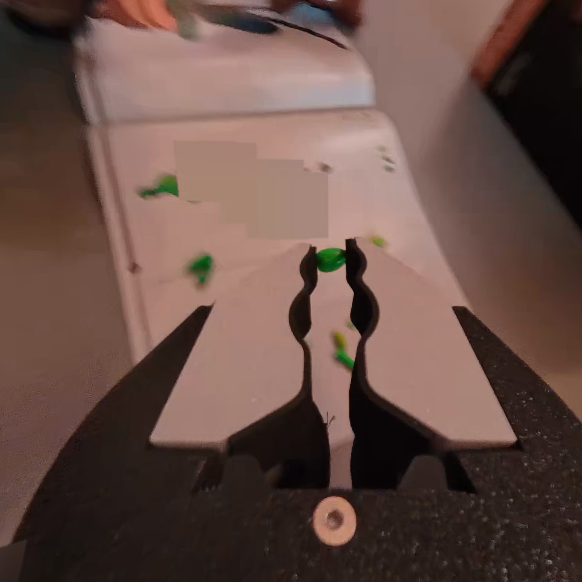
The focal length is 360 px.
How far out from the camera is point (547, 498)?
0.170 ft

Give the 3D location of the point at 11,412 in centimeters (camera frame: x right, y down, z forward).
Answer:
(-10.5, 4.6, 15.8)

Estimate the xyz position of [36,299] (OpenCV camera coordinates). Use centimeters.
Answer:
(-10.7, 0.3, 17.3)

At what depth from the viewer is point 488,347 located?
0.252 feet

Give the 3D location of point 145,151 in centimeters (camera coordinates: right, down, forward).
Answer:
(-7.6, -7.8, 20.6)

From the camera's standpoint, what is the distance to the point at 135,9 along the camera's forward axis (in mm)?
242

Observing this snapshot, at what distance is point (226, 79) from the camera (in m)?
0.23

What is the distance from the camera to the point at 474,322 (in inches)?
3.32

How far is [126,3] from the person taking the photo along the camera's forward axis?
0.24m

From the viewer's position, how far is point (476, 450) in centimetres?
6.0

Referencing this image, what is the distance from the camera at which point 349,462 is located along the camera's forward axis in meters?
0.16

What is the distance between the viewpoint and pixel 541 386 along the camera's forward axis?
0.07 meters
